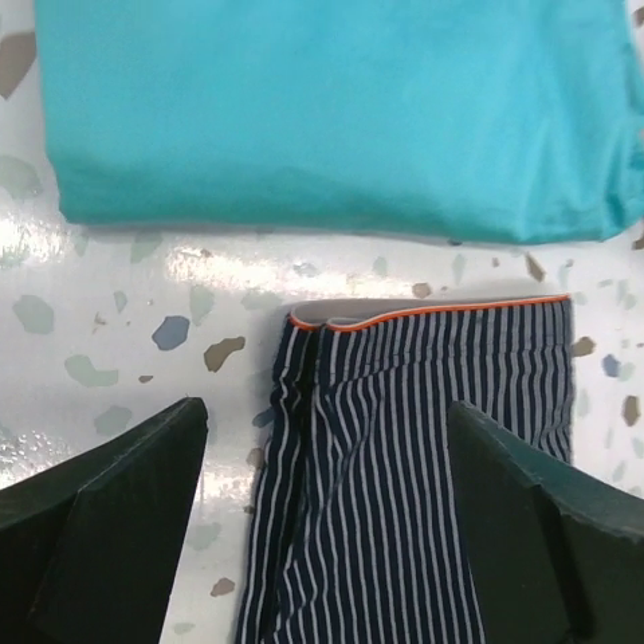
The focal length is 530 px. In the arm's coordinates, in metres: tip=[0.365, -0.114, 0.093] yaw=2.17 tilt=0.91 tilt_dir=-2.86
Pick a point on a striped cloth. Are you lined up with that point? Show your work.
Striped cloth: pixel (356, 557)
Spot straight below the gripper: (261, 383)
Error right in the image ≈ 0.040 m
Error up in the image ≈ -0.077 m
Image right, in the arm's axes = (cos(yaw), sin(yaw)) = (cos(2.17), sin(2.17)) = (-0.564, 0.826)
Image up, in the arm's axes = (-sin(yaw), cos(yaw)) = (-0.826, -0.564)
Move = error right * image right + error up * image up = 0.040 * (-0.564, 0.826) + (-0.077) * (-0.826, -0.564) = (0.041, 0.076) m
Target = tip + move = (0.365, -0.114) + (0.041, 0.076) = (0.406, -0.038) m
Distance to move = sqrt(0.041^2 + 0.076^2) = 0.086 m
Lined up (within 0.02 m)? 0.086 >= 0.02, so no
